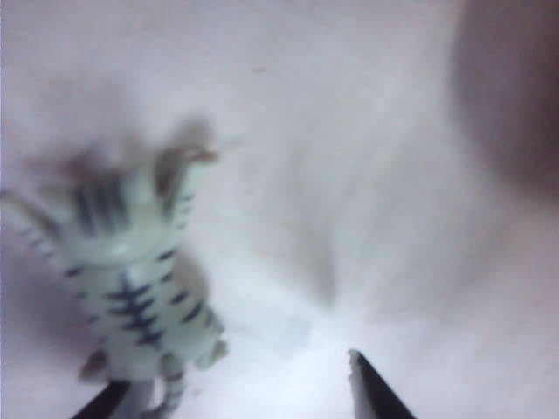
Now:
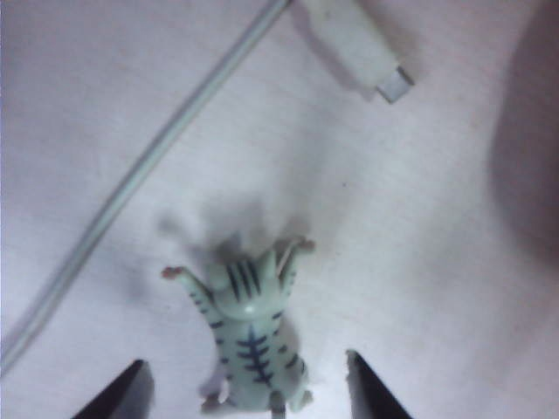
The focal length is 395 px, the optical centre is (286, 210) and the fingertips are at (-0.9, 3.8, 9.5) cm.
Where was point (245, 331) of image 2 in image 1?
[116, 279]
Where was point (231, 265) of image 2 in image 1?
[83, 188]
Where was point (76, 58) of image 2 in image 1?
out of view
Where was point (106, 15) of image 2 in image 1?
out of view
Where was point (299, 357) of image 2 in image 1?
[204, 305]
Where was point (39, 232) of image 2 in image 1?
out of view
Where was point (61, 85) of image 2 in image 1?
out of view
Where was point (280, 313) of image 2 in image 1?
[173, 251]
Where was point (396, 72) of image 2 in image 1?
out of view
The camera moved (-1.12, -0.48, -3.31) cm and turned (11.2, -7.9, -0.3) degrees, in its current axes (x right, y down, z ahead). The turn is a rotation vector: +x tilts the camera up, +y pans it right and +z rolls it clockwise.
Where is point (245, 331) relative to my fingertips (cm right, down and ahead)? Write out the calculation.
In image 1: (116, 279)
Lens distortion: small
With the camera's turn undone = (116, 279) rotated by (-11.2, 7.9, 0.3) degrees = (170, 356)
Disparity in x = 170 - 245 = -75 px
Pixels from centre = 170 - 286 = -116 px
Depth = (focal length * move right - pixels from centre * move ahead) / disparity = (395 * (-1.12) - (-116) * (-3.31)) / (-75) = (-442.4 - 383.96) / (-75) = -826.36 / (-75) = 11.0 cm
Right of the camera = (x - centre x) * depth / focal length = (245 - 286) * 11.0 / 395 = -1.1 cm
Down from the camera = (y - centre y) * depth / focal length = (331 - 210) * 11.0 / 395 = 3.4 cm
From the fingertips = (right, down, depth) - fingertips = (-1.1, 3.4, 11.0) - (-0.9, 3.8, 9.5) = (-0.2, -0.4, 1.5) cm
Would closing now pinch that exact spot? no
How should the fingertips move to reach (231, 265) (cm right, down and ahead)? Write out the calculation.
In image 1: (83, 188)
Lens distortion: small
With the camera's turn undone = (83, 188) rotated by (-11.2, 7.9, 0.3) degrees = (146, 264)
Disparity in x = 146 - 231 = -85 px
Pixels from centre = 146 - 286 = -140 px
Depth = (focal length * move right - pixels from centre * move ahead) / disparity = (395 * (-1.12) - (-140) * (-3.31)) / (-85) = (-442.4 - 463.4) / (-85) = -905.8 / (-85) = 10.7 cm
Right of the camera = (x - centre x) * depth / focal length = (231 - 286) * 10.7 / 395 = -1.5 cm
Down from the camera = (y - centre y) * depth / focal length = (265 - 210) * 10.7 / 395 = 1.5 cm
From the fingertips = (right, down, depth) - fingertips = (-1.5, 1.5, 10.7) - (-0.9, 3.8, 9.5) = (-0.6, -2.3, 1.2) cm
Would closing now pinch that exact spot? no
